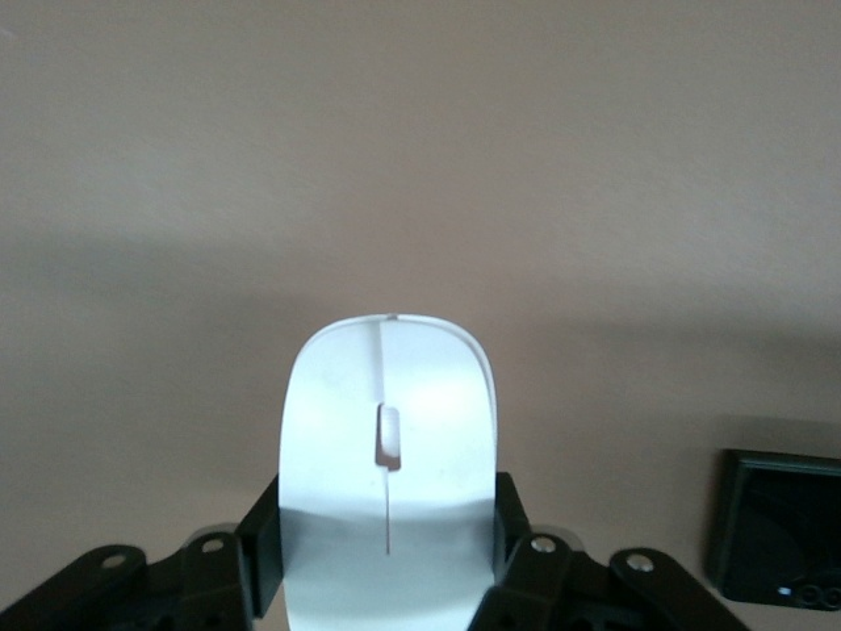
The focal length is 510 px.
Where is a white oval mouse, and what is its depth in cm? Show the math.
Pixel: (389, 426)
Edge pixels: (279, 472), (494, 472)
Apparent size = 494 − 279 = 215 px
Actual size ≈ 5.5 cm
Distance from the camera = focal length × actual size / apparent size = 510 × 5.5 / 215 = 13.0 cm
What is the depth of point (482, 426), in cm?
12.7
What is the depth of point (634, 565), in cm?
10.5
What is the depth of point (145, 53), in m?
0.262
